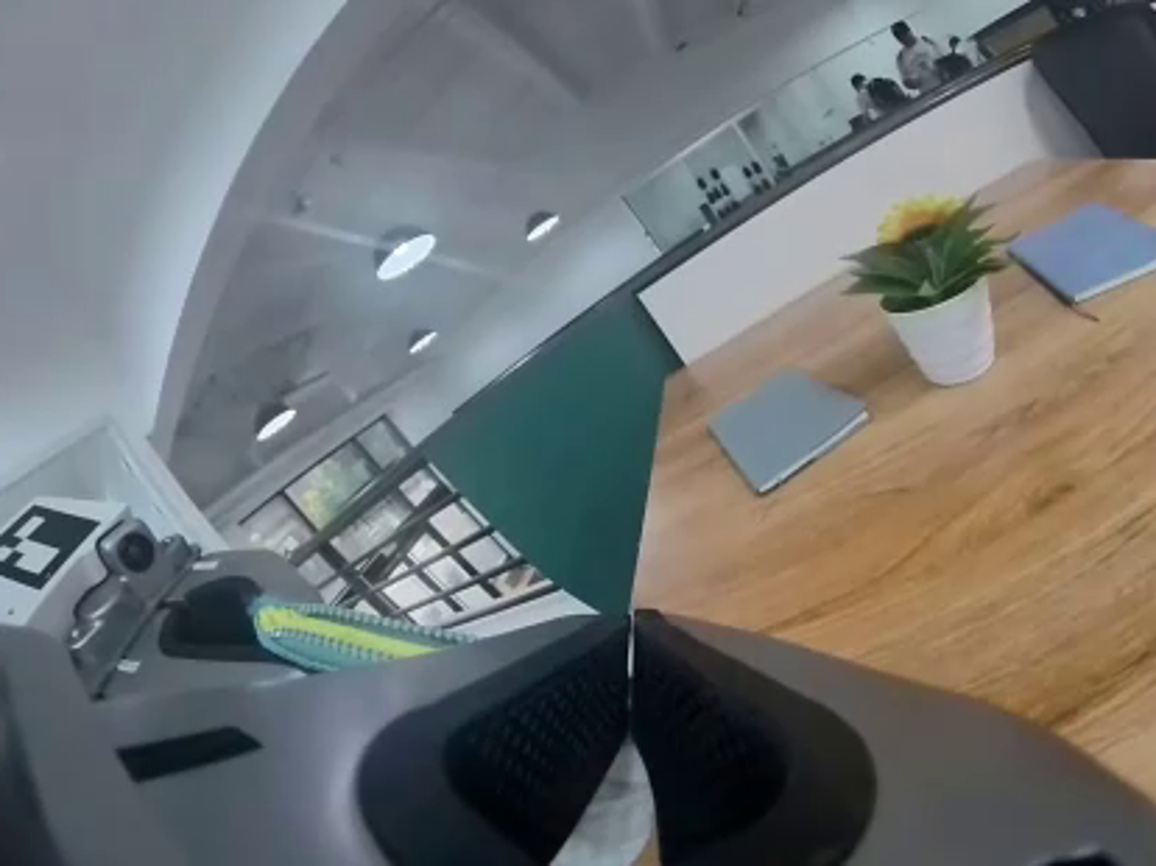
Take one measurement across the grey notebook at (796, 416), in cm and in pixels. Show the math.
True size ≈ 14.7 cm
Edges: (733, 458), (833, 392)
Apparent size = sqrt((833 - 733)^2 + (458 - 392)^2) = 120 px
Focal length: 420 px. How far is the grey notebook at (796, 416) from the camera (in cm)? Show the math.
Distance from the camera = focal length * true size / apparent size = 420 * 14.7 / 120 = 51.5 cm
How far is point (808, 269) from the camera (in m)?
0.86
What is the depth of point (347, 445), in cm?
472.5
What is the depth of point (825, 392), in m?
0.49
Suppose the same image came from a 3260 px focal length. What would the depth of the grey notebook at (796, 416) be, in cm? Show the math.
Distance from the camera = focal length * true size / apparent size = 3260 * 14.7 / 120 = 399.4 cm
